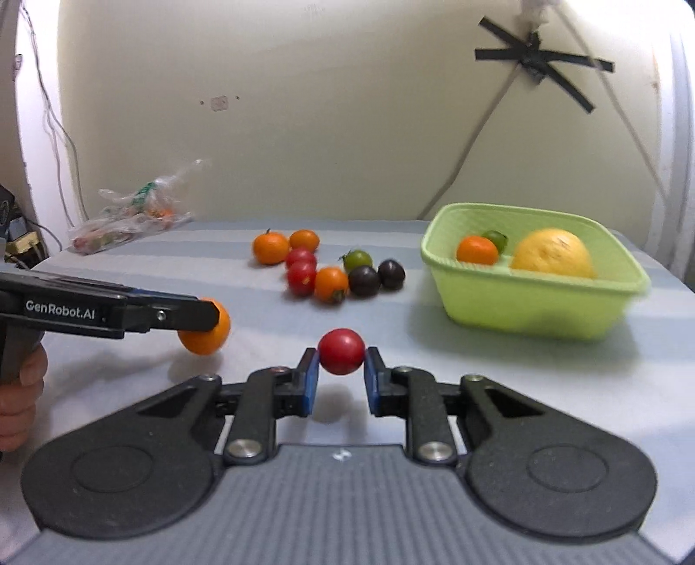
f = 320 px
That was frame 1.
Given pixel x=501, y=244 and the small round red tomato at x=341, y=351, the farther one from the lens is pixel x=501, y=244.
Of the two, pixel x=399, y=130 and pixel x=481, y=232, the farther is pixel x=399, y=130.
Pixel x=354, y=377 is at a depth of 19 centimetres.
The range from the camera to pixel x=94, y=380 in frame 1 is 19 centimetres.
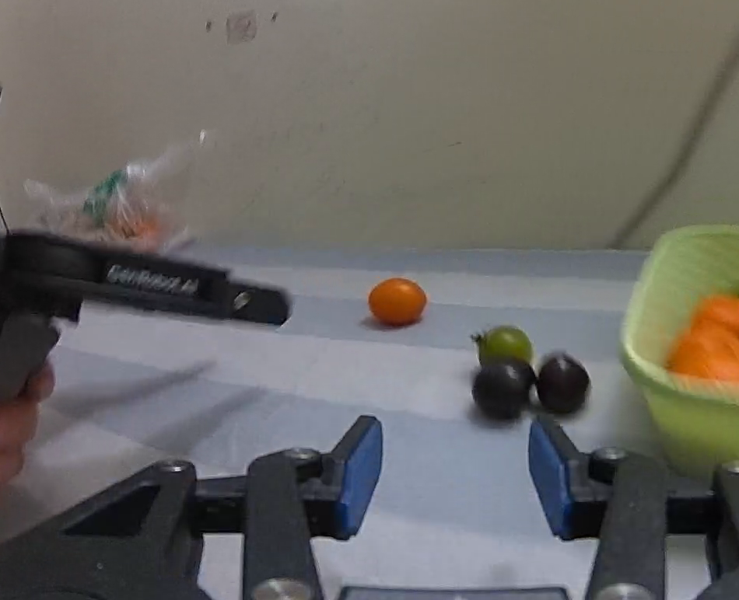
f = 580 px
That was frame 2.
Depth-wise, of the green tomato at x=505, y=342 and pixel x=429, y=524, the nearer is pixel x=429, y=524.
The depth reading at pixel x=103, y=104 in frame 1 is 50 centimetres.
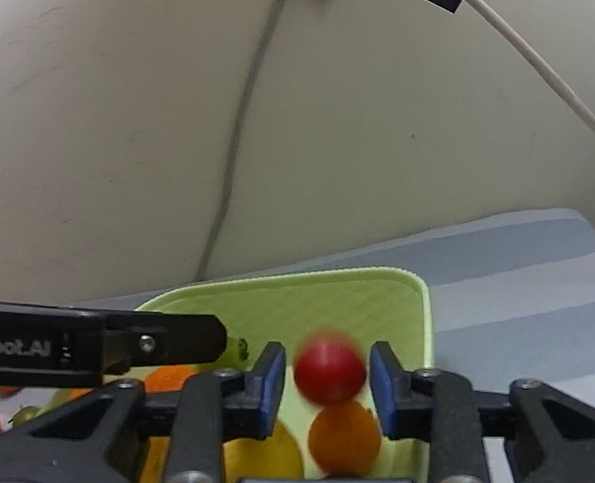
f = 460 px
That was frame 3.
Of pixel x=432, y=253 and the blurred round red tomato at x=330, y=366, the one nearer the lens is the blurred round red tomato at x=330, y=366.
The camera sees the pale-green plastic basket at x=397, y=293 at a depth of 22 centimetres.
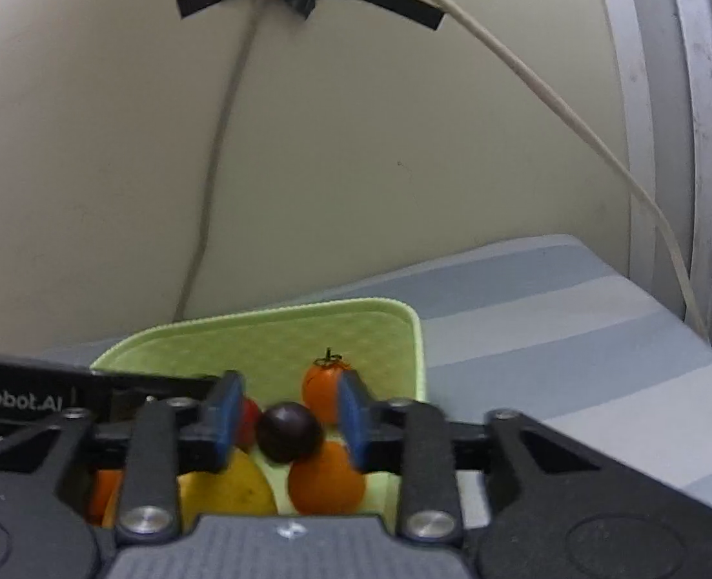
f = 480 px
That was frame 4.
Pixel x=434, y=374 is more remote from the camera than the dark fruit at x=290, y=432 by 12 centimetres.
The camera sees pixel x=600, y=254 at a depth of 39 centimetres.
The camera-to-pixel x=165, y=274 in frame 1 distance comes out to 35 centimetres.
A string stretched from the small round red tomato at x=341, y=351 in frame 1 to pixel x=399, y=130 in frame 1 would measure 38 centimetres.
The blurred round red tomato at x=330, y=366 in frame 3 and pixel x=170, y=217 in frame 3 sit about 31 centimetres from each other.
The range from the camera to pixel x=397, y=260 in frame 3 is 35 centimetres.
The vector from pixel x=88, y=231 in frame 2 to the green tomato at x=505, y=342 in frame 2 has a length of 47 centimetres.
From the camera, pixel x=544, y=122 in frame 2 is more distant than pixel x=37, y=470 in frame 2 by 15 centimetres.
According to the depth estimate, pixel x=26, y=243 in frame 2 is 16 centimetres from the camera.
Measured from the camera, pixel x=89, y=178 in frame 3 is 39 centimetres away.
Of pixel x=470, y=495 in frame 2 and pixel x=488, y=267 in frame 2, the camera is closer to pixel x=470, y=495 in frame 2.
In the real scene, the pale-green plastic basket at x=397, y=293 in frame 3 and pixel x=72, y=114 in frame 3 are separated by 33 centimetres, point to point.
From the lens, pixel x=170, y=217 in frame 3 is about 40 centimetres away.
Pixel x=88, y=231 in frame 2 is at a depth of 56 centimetres.
